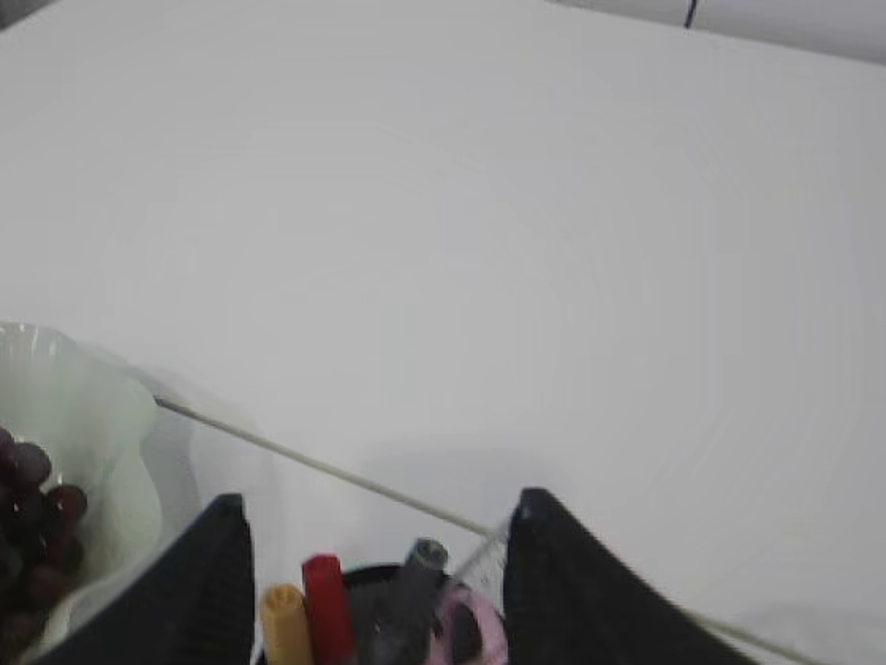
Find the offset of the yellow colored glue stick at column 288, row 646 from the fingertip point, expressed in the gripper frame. left by 0.023 m; down by 0.087 m; forward by 0.060 m
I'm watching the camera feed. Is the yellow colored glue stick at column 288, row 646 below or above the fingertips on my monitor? below
